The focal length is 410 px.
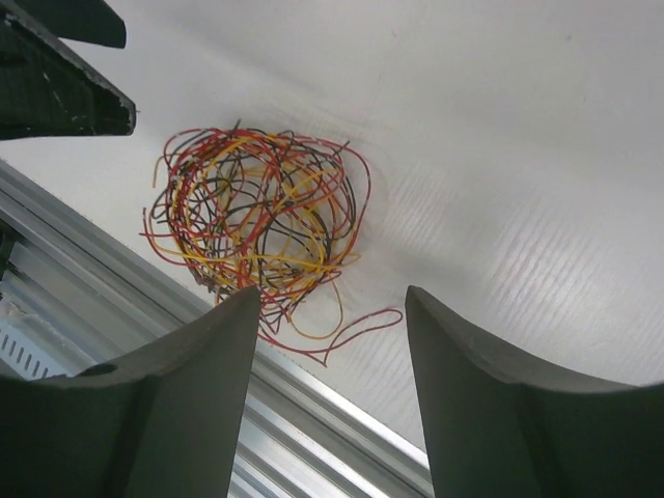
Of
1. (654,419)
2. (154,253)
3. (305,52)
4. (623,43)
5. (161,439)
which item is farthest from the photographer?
(154,253)

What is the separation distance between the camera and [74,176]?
0.342m

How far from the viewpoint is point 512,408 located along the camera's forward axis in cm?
6.2

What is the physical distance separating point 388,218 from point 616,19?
0.170m

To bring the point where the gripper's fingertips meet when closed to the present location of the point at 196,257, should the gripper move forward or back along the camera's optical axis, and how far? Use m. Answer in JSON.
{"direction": "forward", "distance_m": 0.094}

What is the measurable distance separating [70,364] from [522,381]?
39.8 cm

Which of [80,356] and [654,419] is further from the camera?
[80,356]

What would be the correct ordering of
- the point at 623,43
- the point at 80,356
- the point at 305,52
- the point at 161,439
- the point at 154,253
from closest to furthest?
the point at 161,439 → the point at 623,43 → the point at 305,52 → the point at 154,253 → the point at 80,356

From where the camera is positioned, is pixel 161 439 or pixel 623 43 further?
pixel 623 43

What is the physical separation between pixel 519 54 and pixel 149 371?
264mm

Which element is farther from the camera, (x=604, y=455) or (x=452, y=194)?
(x=452, y=194)

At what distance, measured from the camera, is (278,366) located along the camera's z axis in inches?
11.69

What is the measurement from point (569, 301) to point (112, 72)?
37.7 centimetres

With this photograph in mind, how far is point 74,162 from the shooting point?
341 millimetres

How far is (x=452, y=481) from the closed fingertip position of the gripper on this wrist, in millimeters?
73

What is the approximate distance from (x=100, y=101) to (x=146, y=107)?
0.685ft

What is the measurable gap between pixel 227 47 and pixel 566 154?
244mm

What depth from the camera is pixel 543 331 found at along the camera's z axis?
0.803 feet

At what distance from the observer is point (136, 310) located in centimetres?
33.0

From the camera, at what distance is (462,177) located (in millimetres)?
254

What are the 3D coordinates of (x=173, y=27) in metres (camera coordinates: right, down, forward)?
(-0.123, -0.173, 0.308)

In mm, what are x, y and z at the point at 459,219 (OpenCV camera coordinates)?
(80, -21, 256)

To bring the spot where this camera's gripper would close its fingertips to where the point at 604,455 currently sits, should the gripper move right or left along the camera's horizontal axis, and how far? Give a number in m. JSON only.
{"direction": "right", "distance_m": 0.033}

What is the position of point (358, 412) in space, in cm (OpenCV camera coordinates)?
(1.8, 11.3, 28.1)

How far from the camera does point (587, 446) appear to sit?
0.160ft

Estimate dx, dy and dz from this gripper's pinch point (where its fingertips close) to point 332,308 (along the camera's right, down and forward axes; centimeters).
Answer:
(0.1, 2.2, 13.3)

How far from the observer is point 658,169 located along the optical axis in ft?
0.732
